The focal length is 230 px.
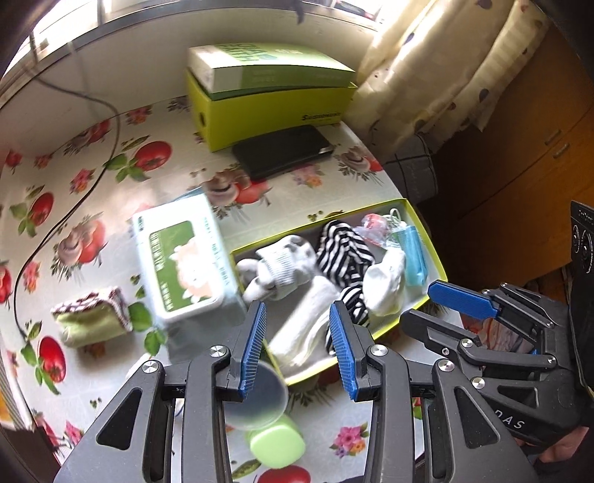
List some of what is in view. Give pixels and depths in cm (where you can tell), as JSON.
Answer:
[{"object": "clear cup", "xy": [256, 401]}, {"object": "tissue pack", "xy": [182, 260], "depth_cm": 18.7}, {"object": "curtain", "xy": [446, 67]}, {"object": "green-capped bottle", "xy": [278, 442], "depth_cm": 15.2}, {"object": "shallow yellow-green box", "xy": [427, 245], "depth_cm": 31.9}, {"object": "cable", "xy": [74, 208]}]

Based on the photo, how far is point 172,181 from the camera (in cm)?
28.4

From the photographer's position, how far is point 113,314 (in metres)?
0.176

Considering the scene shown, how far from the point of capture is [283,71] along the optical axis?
0.787 ft

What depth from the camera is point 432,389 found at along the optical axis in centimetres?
6.1

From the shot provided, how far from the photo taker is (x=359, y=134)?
442 mm

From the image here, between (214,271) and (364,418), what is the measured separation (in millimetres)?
262

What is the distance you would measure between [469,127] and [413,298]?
79.4 centimetres

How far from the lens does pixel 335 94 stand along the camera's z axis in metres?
0.333

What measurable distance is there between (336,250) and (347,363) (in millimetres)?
200

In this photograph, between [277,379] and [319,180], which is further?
[319,180]

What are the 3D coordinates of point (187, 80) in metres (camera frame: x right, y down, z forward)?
(-0.180, -0.283, 0.272)

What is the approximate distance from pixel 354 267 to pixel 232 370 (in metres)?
0.230

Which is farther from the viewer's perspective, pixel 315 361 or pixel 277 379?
pixel 315 361

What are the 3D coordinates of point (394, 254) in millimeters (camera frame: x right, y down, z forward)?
(124, 7, 269)

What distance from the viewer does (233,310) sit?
19.5cm

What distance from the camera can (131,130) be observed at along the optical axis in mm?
298

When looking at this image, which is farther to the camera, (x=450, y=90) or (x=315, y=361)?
(x=450, y=90)
